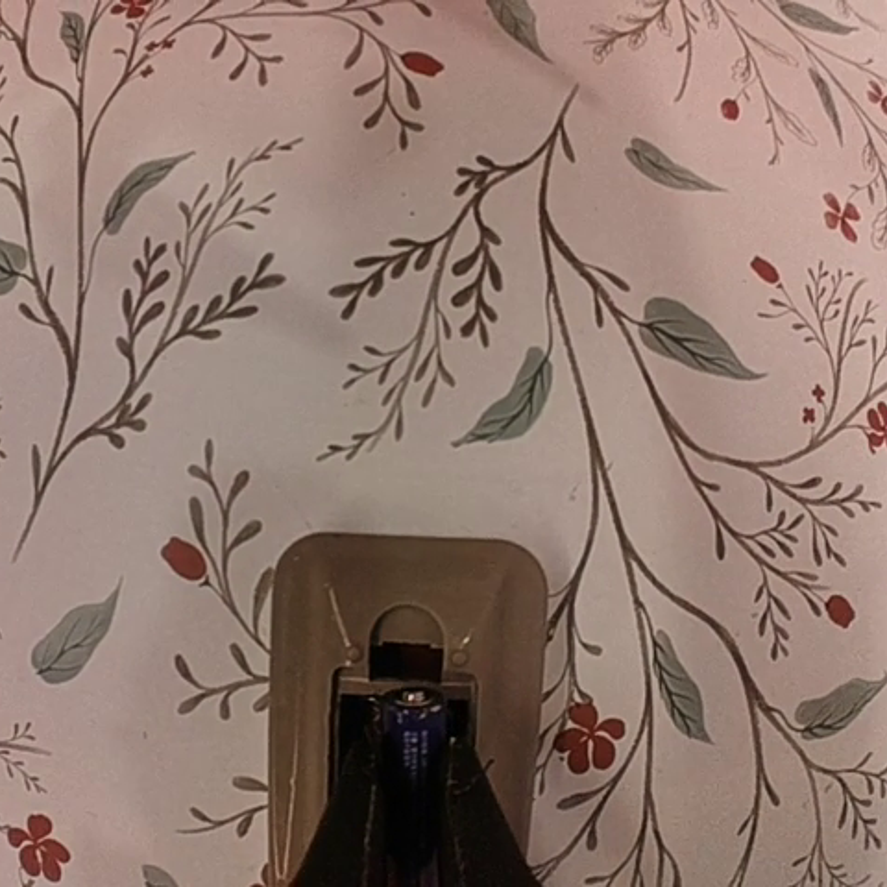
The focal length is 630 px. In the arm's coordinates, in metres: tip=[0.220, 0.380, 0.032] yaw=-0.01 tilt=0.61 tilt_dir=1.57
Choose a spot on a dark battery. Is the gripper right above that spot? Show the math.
Dark battery: at (414, 721)
Where the gripper would land: (412, 762)
Offset right in the image ≈ 0.001 m
Offset up in the image ≈ 0.009 m
Image right, in the arm's axes = (cos(yaw), sin(yaw)) = (cos(-0.01), sin(-0.01)) = (1.000, -0.010)
Image up, in the arm's axes = (-sin(yaw), cos(yaw)) = (0.010, 1.000)
Move = offset right · image right + offset up · image up = 0.001 · (1.000, -0.010) + 0.009 · (0.010, 1.000) = (0.001, 0.009) m
Goal = tip + move = (0.220, 0.380) + (0.001, 0.009) = (0.221, 0.389) m
Distance to move = √(0.001² + 0.009²) = 0.009 m
Lined up (within 0.02 m)? 0.009 < 0.02, so yes
